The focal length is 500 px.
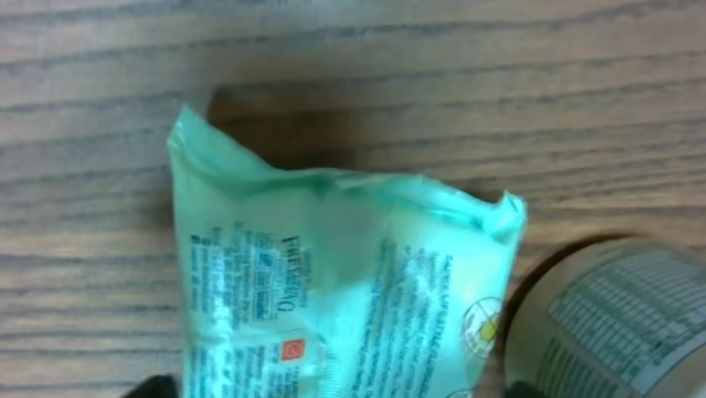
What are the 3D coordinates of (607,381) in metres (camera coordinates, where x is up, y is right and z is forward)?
(-0.037, 0.052, 0.100)

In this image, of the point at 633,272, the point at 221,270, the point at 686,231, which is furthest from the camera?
the point at 686,231

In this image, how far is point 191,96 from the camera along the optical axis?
0.375ft

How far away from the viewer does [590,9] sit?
0.403 ft

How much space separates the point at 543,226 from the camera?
13.5 centimetres

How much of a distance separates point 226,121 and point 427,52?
50mm

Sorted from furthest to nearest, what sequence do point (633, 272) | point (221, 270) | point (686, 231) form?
point (686, 231)
point (633, 272)
point (221, 270)

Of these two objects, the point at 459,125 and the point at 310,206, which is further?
the point at 459,125

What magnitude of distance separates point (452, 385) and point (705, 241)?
0.092 metres

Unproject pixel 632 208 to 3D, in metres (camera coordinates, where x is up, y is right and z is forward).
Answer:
(-0.003, 0.078, 0.138)

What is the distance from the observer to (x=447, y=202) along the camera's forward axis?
10.3cm

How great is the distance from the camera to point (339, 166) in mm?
123

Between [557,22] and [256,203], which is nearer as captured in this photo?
[256,203]

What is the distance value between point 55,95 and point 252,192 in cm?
5.3

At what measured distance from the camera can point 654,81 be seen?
0.426 ft

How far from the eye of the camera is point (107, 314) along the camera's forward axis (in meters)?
0.124

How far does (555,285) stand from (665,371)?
4.0cm

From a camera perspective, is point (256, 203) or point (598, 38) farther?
point (598, 38)

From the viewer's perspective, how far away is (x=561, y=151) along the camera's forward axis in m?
0.131

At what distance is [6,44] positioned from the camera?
0.348ft

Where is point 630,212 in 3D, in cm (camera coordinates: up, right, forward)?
(-0.4, 7.7, 13.8)

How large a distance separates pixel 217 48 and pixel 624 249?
0.114 meters

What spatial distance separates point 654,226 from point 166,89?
0.135 meters
